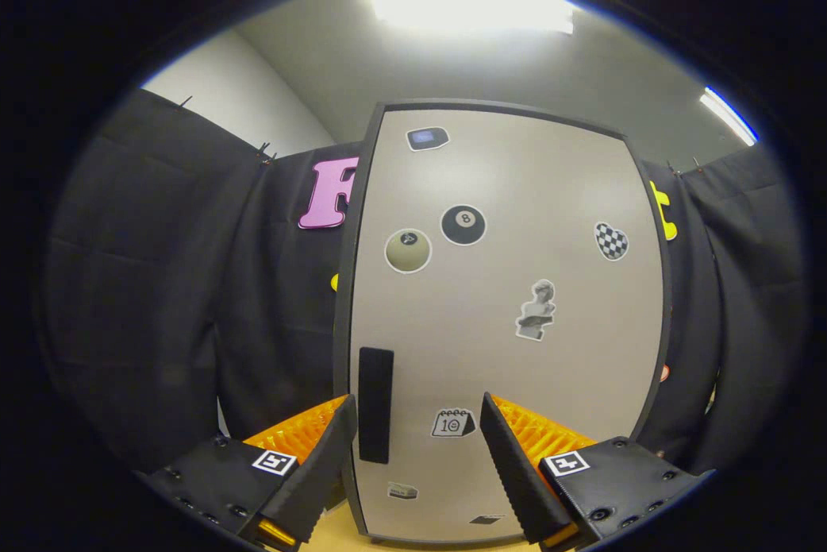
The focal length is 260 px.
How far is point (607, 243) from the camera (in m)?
0.227
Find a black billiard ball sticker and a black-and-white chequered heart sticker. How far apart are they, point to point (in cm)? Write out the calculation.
Black billiard ball sticker: at (463, 223), depth ≈ 24.3 cm
Black-and-white chequered heart sticker: at (612, 239), depth ≈ 22.6 cm
Difference across the image ≈ 16.8 cm
Depth difference = 24.3 - 22.6 = 1.7 cm
Total distance = √(difference across the image² + depth difference²) = √(16.8² + 1.7²) = 16.9 cm
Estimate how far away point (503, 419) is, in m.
0.111
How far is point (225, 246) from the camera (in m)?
0.774
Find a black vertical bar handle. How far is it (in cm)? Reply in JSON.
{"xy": [375, 358], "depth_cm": 23.5}
